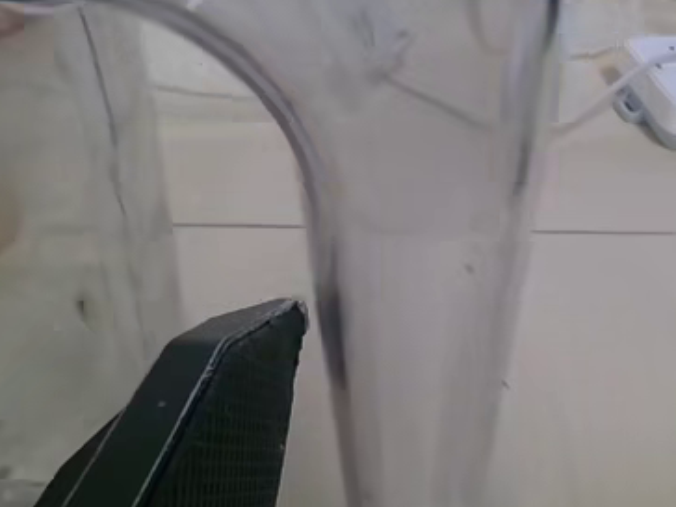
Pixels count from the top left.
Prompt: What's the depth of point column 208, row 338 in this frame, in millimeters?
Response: Roughly 81mm

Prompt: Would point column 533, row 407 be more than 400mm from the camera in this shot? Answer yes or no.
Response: No

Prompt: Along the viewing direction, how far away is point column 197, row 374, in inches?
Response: Roughly 2.9in

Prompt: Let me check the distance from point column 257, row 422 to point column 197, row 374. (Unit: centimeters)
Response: Roughly 1.1cm

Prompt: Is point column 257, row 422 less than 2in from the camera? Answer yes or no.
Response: No

